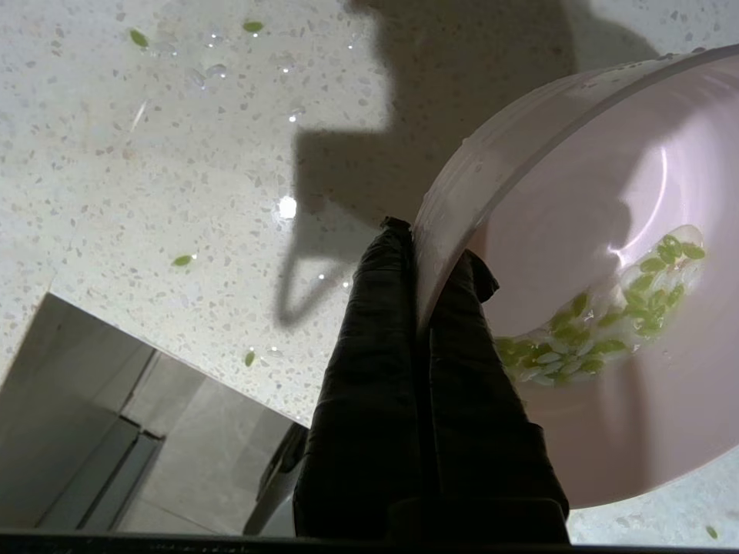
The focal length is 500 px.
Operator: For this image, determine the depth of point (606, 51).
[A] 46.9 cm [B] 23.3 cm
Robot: B
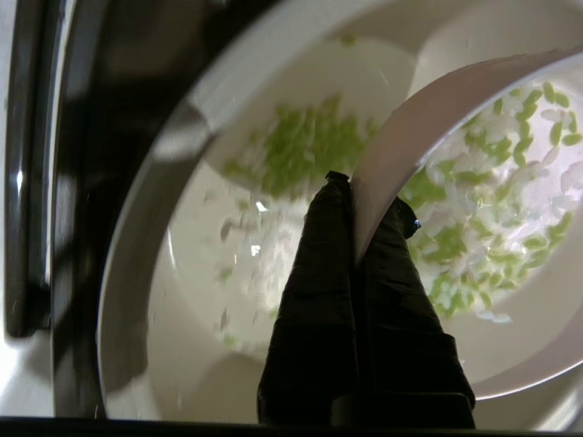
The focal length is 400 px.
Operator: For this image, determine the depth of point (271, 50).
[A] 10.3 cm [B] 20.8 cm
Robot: B
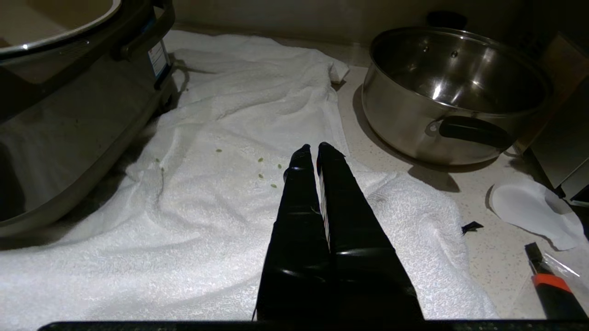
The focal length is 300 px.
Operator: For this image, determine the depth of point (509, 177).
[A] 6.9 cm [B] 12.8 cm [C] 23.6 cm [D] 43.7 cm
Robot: D
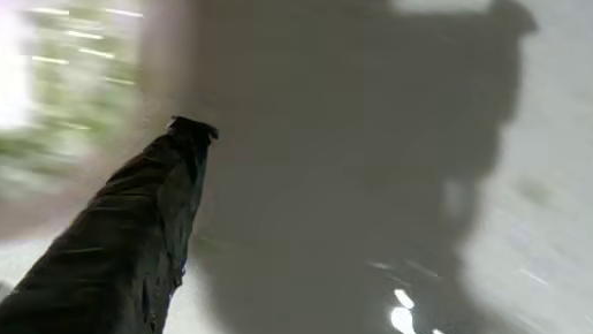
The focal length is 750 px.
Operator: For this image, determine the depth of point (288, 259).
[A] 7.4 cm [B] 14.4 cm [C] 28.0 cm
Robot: C
